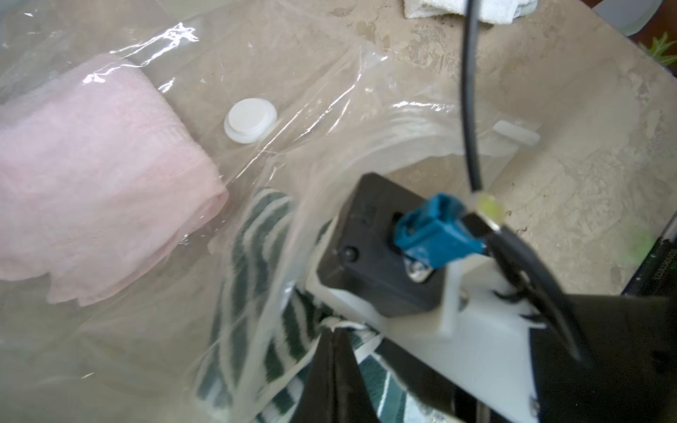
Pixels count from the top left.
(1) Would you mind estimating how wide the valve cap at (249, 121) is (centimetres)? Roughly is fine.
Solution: Probably around 6 centimetres.
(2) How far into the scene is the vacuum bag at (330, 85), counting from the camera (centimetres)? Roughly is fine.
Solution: Roughly 28 centimetres.
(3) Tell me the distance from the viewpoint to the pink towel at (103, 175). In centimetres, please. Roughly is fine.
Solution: 23 centimetres or so.
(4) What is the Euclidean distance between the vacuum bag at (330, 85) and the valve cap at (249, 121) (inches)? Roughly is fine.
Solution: approx 4 inches
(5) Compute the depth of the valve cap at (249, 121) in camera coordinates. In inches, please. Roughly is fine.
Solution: I'd estimate 11 inches.
